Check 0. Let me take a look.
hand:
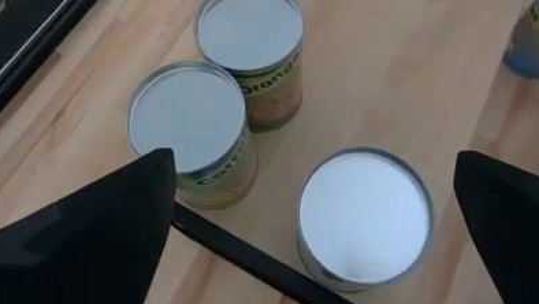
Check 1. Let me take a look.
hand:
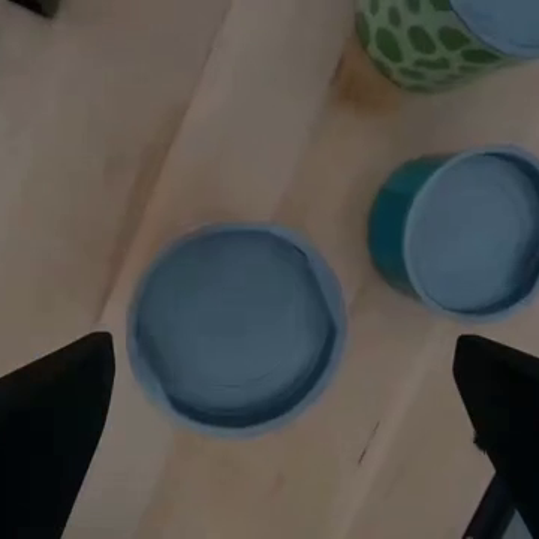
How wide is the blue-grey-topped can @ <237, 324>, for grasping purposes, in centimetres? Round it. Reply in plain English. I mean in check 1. About 6 centimeters, judging by the image.
